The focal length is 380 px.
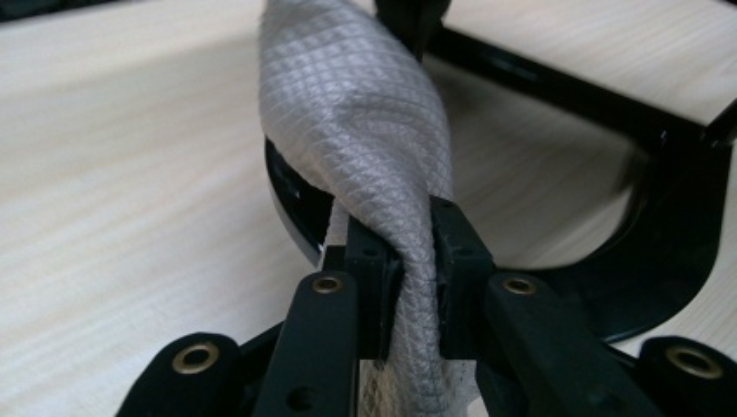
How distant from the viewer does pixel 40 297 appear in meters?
0.168

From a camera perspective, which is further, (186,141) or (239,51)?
(239,51)

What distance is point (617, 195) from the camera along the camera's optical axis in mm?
225

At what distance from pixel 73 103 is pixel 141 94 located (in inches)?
1.64

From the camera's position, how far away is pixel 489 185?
224 millimetres

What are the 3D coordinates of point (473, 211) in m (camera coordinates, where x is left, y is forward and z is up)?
(-0.060, 0.211, -0.002)

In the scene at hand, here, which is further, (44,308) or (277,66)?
(44,308)

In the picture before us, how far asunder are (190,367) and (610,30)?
43.9cm

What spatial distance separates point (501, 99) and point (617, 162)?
88 millimetres

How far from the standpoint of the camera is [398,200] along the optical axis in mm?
88

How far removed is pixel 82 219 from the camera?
194mm

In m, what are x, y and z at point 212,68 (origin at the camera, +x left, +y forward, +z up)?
(0.115, 0.280, 0.104)

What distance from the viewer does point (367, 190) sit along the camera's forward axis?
0.292 feet

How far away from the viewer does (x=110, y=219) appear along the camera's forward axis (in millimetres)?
195

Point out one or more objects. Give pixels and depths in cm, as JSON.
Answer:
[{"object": "grey cloth", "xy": [365, 138], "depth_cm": 9.3}]

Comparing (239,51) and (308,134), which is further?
(239,51)

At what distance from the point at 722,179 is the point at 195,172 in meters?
0.310

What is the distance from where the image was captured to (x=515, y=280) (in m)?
0.074
